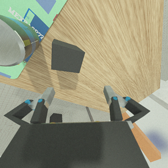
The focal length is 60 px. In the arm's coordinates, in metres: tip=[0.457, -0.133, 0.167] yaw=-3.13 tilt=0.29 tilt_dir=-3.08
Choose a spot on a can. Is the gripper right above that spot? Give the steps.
Can: at (16, 41)
Where the gripper would land: (70, 67)
Error right in the image ~ -0.070 m
Error up in the image ~ 0.061 m
Image right, in the arm's axes = (cos(yaw), sin(yaw)) = (cos(-3.13), sin(-3.13)) = (-1.000, -0.012)
Image up, in the arm's axes = (-sin(yaw), cos(yaw)) = (0.012, -1.000)
Move = error right * image right + error up * image up = -0.070 * (-1.000, -0.012) + 0.061 * (0.012, -1.000) = (0.071, -0.060) m
Goal = tip + move = (0.457, -0.133) + (0.071, -0.060) = (0.528, -0.193) m
Distance to move = sqrt(0.071**2 + (-0.060)**2) = 0.093 m
Lined up (within 0.02 m)? 0.093 >= 0.02, so no
